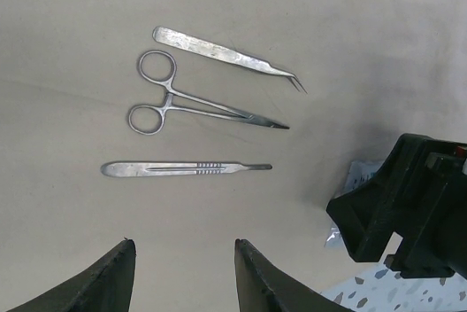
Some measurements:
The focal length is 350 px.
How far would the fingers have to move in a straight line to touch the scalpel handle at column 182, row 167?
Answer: 12.3cm
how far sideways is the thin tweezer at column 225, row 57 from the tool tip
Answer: Right 2.4cm
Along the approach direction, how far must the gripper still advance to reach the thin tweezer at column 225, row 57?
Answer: 14.8cm
